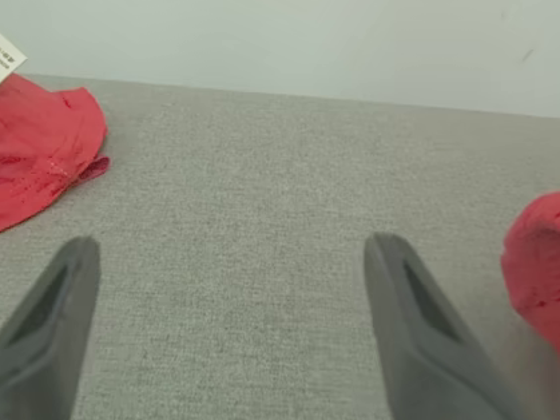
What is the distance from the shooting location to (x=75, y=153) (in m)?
0.34

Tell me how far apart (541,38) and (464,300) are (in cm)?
47.0

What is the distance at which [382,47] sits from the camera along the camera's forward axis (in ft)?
2.20

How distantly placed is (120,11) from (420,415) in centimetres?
63.2

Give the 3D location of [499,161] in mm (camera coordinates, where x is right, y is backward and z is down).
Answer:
(132, -406, -29)

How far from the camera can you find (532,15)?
657mm

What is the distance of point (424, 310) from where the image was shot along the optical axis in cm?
9.5

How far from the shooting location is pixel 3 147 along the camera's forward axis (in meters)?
0.31

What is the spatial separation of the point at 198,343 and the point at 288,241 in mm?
78

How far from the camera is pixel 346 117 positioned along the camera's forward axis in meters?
0.46

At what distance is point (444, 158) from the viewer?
0.40 m

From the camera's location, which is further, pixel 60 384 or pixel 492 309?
pixel 492 309

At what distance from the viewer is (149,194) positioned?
1.108 ft

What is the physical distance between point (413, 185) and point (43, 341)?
1.003 ft

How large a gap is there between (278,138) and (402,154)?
0.08 m

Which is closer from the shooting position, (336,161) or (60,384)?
(60,384)

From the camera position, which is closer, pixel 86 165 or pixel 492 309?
pixel 492 309

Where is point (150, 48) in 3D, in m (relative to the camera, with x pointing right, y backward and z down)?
(-0.133, -0.668, -0.165)

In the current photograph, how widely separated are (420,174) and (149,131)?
0.17 m

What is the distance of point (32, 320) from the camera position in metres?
0.09

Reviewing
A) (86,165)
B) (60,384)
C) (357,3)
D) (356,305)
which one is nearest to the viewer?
(60,384)

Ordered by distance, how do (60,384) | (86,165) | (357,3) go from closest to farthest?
(60,384) → (86,165) → (357,3)

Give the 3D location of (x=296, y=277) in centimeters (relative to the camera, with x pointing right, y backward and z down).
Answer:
(0.7, -28.9, 3.0)
